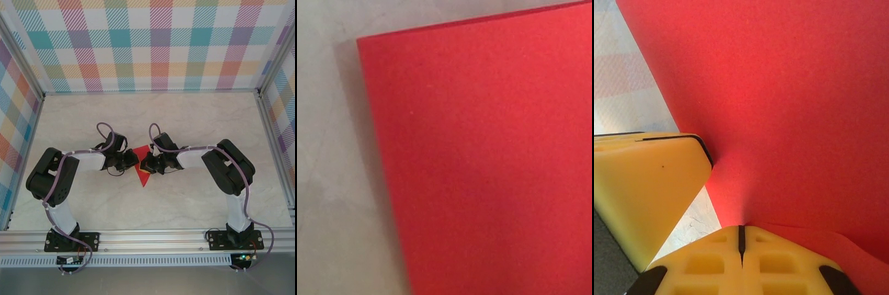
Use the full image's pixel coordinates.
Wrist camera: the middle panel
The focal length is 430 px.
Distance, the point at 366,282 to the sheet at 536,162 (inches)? roughly 1.6 inches
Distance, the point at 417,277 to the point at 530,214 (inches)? roughly 1.1 inches
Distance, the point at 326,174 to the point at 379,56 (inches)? roughly 0.8 inches
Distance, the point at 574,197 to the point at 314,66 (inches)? roughly 2.4 inches
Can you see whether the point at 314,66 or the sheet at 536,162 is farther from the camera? The sheet at 536,162 is more distant.
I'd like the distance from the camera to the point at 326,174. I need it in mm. Maybe 69 millimetres.
